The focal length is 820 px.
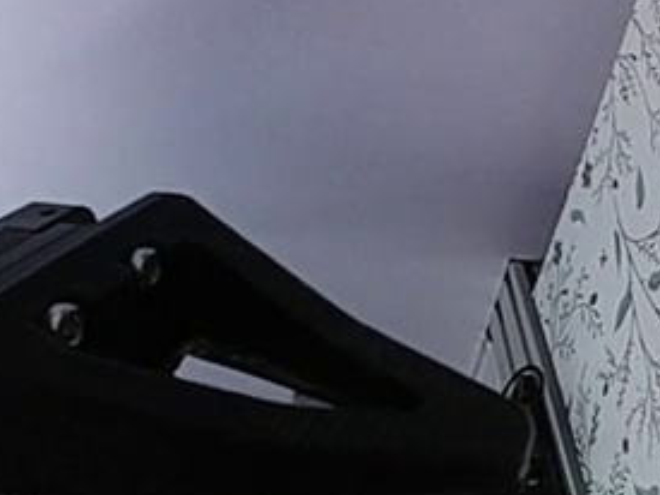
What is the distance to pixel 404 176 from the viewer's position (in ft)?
2.045

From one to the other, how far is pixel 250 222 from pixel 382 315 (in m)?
0.144

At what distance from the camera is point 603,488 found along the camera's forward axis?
41.6cm

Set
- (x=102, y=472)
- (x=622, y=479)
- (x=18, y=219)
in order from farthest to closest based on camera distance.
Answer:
(x=622, y=479) > (x=18, y=219) > (x=102, y=472)

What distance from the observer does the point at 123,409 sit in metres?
0.094

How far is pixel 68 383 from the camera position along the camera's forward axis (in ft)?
0.312

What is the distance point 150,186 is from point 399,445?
563mm

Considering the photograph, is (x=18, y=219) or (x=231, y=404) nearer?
(x=231, y=404)

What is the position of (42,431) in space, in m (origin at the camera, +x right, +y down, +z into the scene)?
(-0.036, 0.022, 0.095)

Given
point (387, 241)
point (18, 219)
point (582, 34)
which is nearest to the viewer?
point (18, 219)

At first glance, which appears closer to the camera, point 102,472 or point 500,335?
point 102,472

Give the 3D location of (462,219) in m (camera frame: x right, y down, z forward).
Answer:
(0.104, -0.022, 0.645)

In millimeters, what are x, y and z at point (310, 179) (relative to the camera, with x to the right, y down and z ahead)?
(-15, -52, 628)

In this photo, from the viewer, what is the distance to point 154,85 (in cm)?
58.6

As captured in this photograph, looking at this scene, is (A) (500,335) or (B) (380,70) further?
(A) (500,335)

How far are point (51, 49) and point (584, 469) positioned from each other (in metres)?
0.462

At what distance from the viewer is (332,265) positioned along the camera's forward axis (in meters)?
0.673

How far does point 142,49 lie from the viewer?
22.36 inches

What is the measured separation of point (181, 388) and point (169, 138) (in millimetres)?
530

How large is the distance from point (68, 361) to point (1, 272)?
2.4cm

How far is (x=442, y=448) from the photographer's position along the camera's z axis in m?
0.097

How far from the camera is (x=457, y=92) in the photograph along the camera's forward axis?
0.582 m

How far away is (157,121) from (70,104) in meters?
0.068
